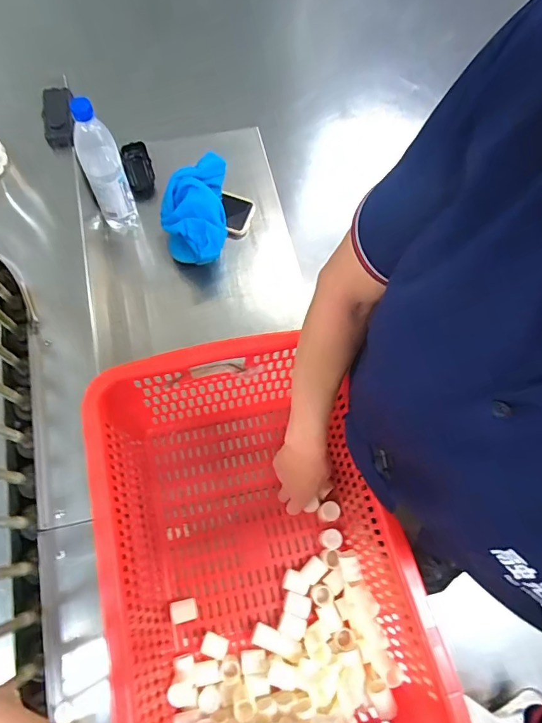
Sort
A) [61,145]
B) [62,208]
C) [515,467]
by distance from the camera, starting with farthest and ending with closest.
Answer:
[62,208] → [61,145] → [515,467]

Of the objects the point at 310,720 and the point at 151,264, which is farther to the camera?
the point at 151,264

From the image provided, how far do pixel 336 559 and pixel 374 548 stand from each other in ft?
0.378

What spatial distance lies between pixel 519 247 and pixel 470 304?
35 millimetres

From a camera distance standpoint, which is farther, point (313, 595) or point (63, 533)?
point (313, 595)

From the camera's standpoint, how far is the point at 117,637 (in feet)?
1.463

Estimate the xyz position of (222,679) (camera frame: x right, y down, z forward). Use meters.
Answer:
(-0.067, 0.433, 0.558)

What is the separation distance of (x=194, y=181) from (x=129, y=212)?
14.2cm

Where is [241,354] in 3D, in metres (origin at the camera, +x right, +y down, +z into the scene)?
(-0.041, -0.008, 0.577)

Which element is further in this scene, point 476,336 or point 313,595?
point 313,595

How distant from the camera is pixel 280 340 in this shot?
0.584m

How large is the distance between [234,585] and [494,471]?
51.0cm

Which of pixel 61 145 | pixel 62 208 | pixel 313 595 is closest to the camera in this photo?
pixel 313 595

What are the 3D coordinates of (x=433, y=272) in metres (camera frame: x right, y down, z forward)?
(0.092, -0.050, 0.253)

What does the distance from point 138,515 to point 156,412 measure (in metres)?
0.155

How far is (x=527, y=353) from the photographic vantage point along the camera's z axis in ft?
0.702

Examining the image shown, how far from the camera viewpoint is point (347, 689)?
0.526 metres

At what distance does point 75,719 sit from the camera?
42.5cm

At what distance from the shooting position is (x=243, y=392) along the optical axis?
0.678m

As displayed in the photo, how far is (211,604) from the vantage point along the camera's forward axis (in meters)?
0.612

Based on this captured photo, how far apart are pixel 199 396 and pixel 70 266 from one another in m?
0.350

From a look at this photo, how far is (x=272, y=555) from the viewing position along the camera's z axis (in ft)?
2.091

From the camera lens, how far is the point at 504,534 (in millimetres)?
224
